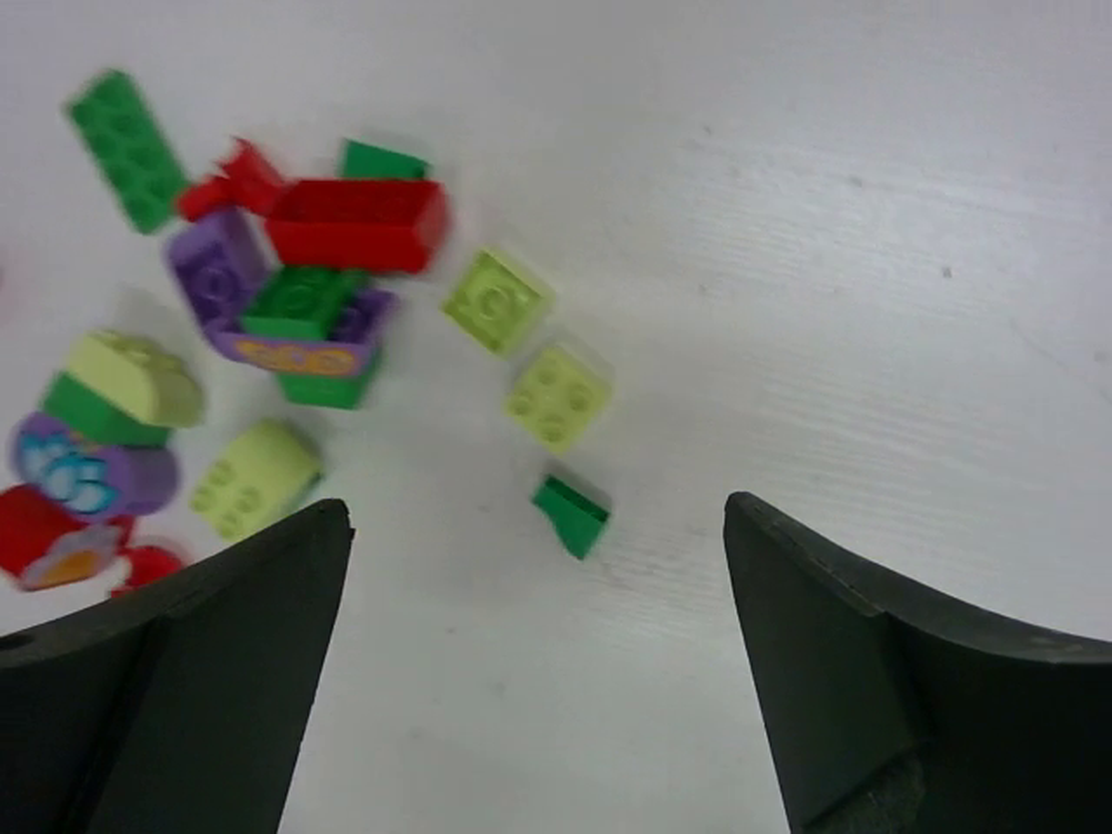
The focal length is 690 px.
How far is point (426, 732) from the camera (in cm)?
33.0
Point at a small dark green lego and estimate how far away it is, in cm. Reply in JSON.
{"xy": [570, 515], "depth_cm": 27.8}
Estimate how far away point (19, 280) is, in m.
0.334
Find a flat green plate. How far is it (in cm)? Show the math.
Location: (125, 148)
Edge pixels: (92, 82), (169, 219)
Apparent size = √((169 − 92)² + (219 − 82)²) = 157 px
Real size ≈ 6.7 cm
Distance = focal length × real size ÷ apparent size = 690 × 6.7 ÷ 157 = 29.4 cm
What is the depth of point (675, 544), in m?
0.286
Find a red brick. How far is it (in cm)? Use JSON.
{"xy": [357, 223], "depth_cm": 25.0}
